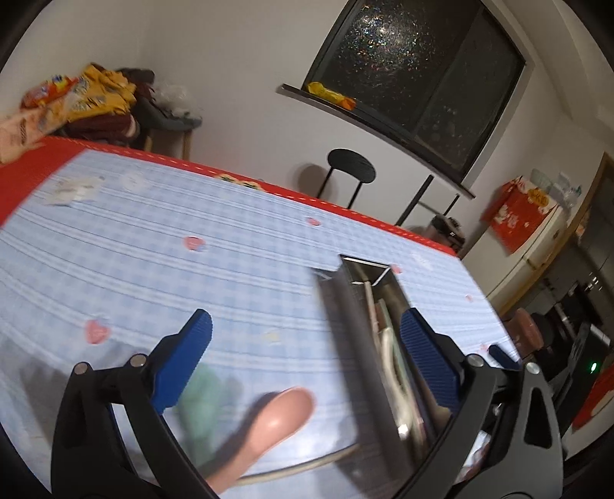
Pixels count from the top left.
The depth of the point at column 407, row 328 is ten centimetres.
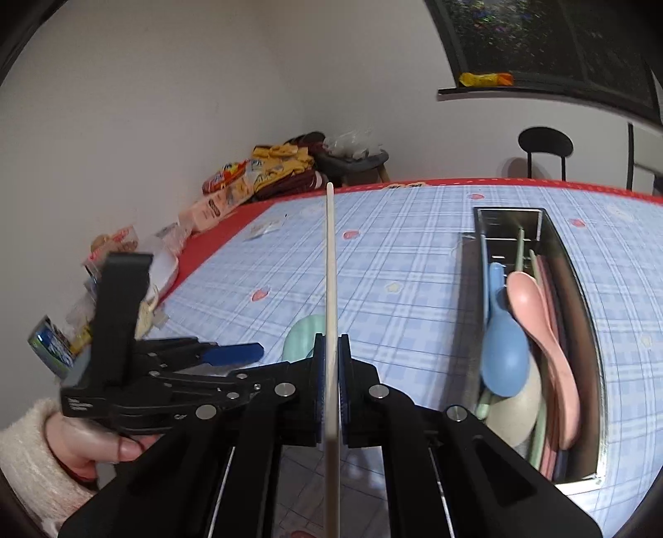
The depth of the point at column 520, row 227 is twenty-four centimetres.
